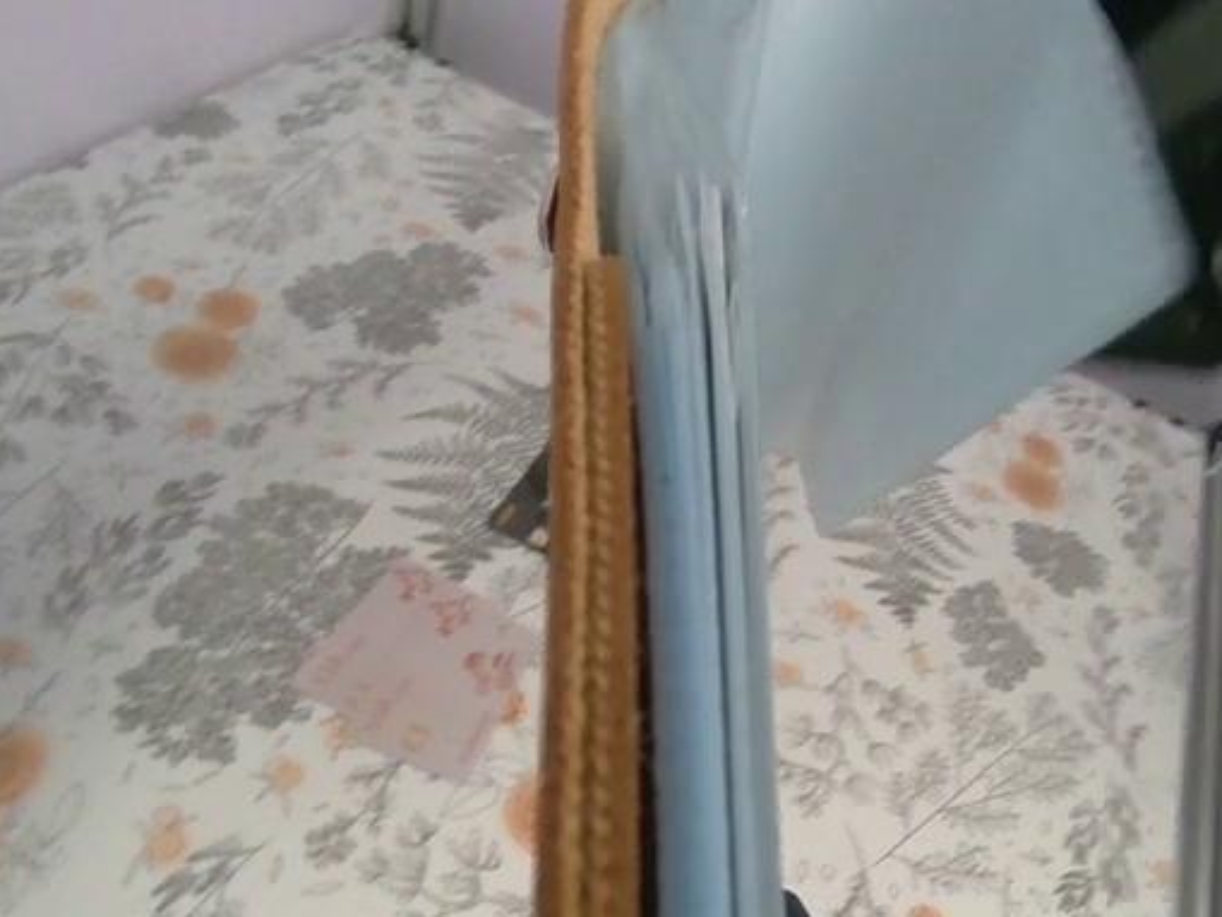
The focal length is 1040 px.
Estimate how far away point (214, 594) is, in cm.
44.0
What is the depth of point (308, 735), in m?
0.410
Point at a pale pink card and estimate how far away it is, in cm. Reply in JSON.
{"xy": [421, 666], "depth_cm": 44.5}
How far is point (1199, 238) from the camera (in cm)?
15.2
